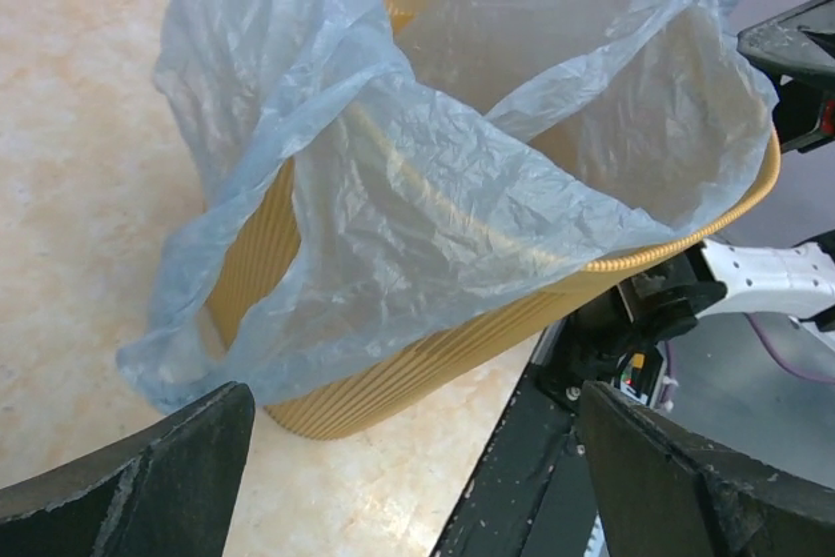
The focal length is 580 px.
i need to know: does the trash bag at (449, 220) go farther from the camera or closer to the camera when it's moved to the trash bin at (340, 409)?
farther

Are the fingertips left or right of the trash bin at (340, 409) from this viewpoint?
right

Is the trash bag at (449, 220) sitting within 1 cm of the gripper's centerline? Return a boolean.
false

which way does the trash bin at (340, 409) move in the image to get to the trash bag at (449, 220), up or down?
up

